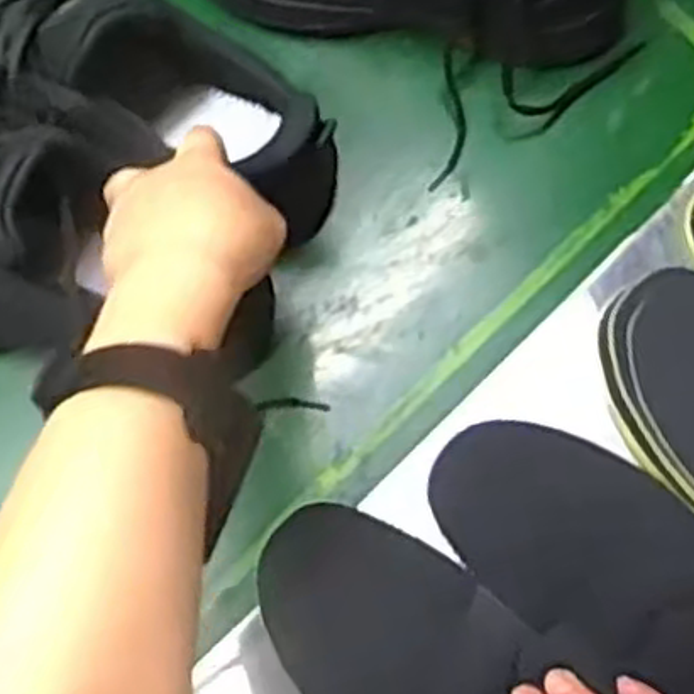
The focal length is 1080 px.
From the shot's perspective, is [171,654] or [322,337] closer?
[171,654]

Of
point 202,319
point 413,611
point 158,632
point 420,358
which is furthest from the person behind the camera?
point 420,358

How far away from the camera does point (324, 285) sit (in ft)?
1.994

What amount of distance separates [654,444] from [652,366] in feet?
0.125

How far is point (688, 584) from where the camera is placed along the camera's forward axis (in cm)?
52.2

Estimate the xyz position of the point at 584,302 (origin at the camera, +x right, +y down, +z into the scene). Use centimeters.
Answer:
(12.7, -2.4, 57.3)

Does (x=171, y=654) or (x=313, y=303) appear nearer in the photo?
(x=171, y=654)

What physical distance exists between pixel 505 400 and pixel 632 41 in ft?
0.741

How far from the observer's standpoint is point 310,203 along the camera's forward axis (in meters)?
0.598

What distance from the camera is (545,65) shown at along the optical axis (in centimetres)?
60.6

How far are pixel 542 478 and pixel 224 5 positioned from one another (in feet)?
1.061

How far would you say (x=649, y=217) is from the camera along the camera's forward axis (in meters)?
0.573

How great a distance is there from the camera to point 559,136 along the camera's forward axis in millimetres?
613

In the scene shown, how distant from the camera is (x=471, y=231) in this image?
59.3 cm

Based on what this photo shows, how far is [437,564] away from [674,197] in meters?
0.229

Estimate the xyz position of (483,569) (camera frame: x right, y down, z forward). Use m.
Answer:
(0.066, 0.107, 0.526)

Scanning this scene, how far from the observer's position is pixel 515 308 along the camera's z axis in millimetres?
584

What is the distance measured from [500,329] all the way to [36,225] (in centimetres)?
24.6

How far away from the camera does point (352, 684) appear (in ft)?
1.676

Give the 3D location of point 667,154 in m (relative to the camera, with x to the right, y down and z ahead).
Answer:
(0.184, -0.110, 0.611)

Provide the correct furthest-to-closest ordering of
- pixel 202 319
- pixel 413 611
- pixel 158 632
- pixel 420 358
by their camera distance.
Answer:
1. pixel 420 358
2. pixel 413 611
3. pixel 202 319
4. pixel 158 632

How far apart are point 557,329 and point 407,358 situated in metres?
0.082

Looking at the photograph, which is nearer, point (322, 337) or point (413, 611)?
point (413, 611)
